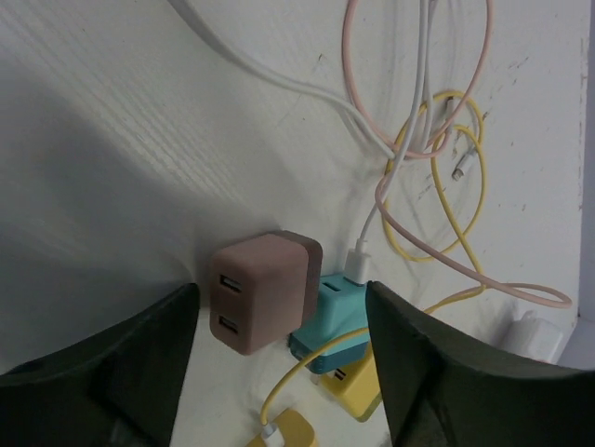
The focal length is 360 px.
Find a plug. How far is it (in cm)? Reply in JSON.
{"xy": [265, 277], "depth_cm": 13.2}
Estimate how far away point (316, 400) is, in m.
0.237
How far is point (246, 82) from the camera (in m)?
0.143
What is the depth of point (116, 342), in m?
0.088
